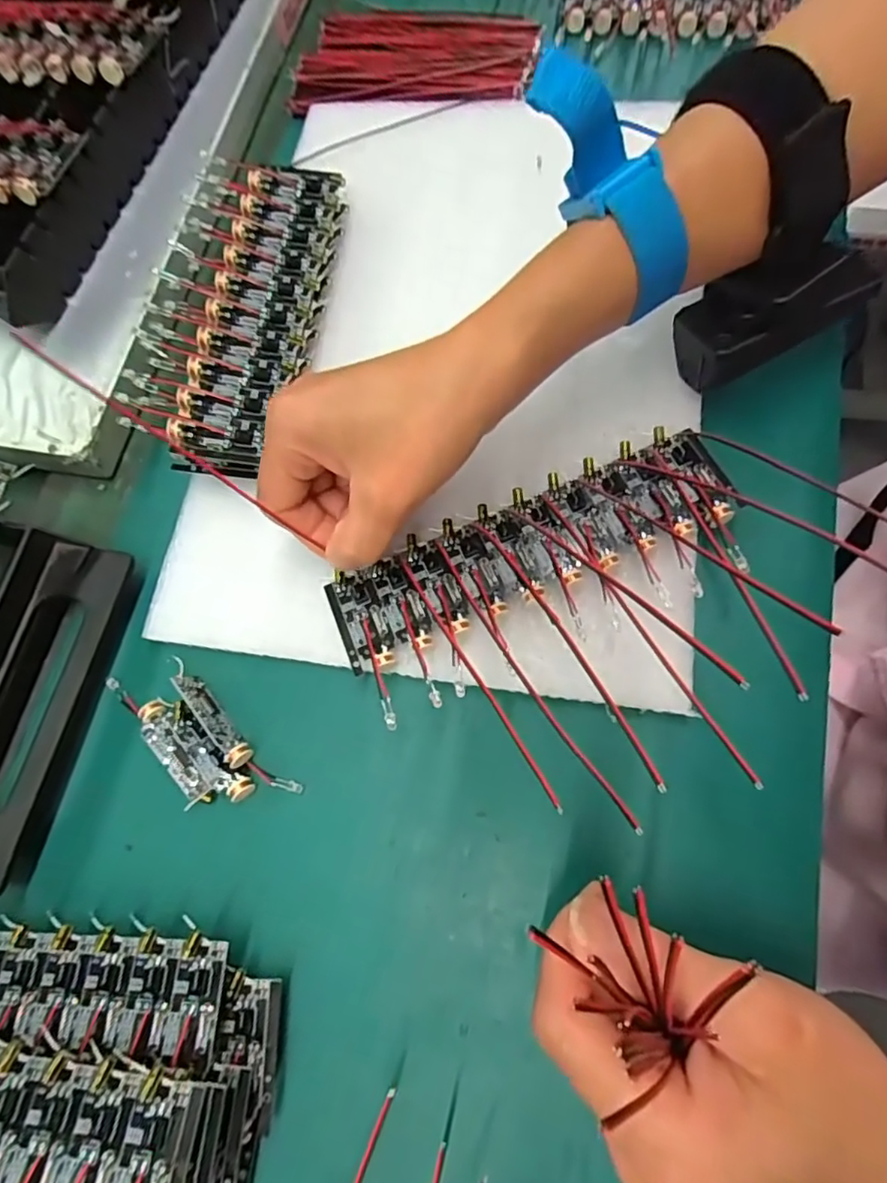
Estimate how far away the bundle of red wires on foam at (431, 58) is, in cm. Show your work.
Opposite edges: (298, 66), (540, 48)
Physical size ≈ 14.4 cm
Size in the image = √((540 - 298)² + (66 - 48)²) = 243 px
Focal length ≈ 600 px
Depth = focal length · physical size / size in the image = 600 · 14.4 / 243 = 35.6 cm
